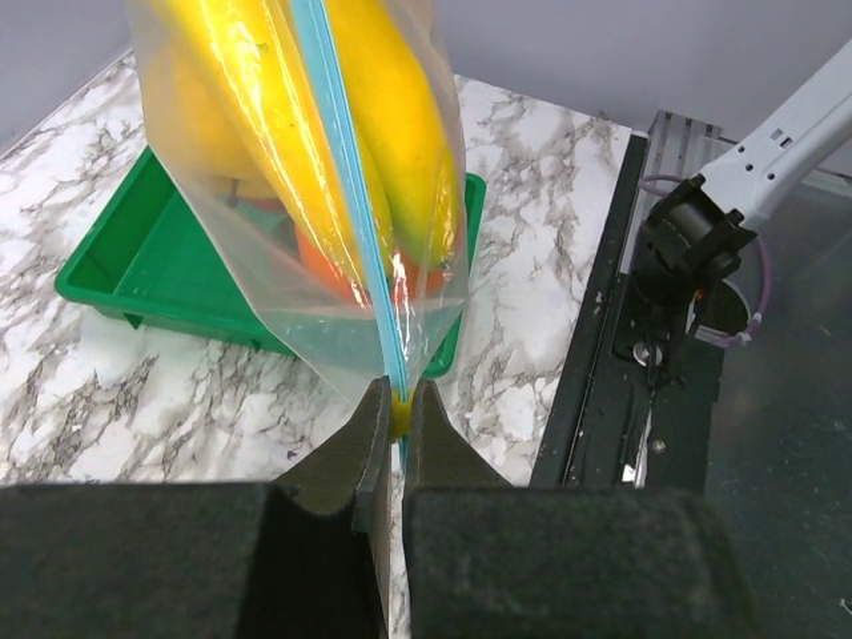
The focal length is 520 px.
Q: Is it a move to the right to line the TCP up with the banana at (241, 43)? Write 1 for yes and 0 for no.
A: 0
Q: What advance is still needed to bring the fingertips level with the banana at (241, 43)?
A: 0.079 m or so.
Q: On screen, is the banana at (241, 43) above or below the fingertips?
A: In the picture, the banana at (241, 43) is above the fingertips.
